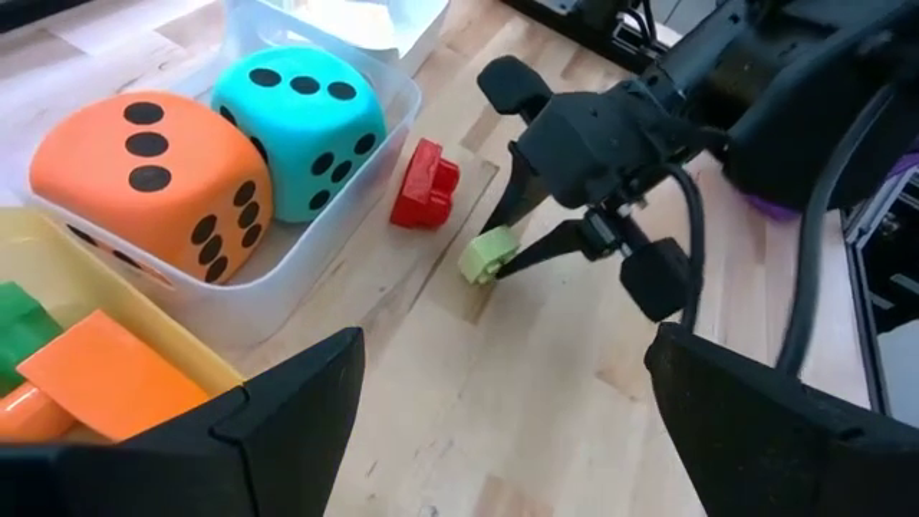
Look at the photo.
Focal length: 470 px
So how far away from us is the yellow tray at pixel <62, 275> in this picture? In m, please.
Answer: 0.218 meters
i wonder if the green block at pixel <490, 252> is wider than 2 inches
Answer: Nope
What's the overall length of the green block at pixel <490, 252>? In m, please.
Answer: 0.045 meters
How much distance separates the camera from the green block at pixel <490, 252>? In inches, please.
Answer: 12.4 inches
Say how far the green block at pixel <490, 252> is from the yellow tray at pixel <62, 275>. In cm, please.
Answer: 23.0 centimeters
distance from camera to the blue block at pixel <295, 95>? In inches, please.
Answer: 10.5 inches
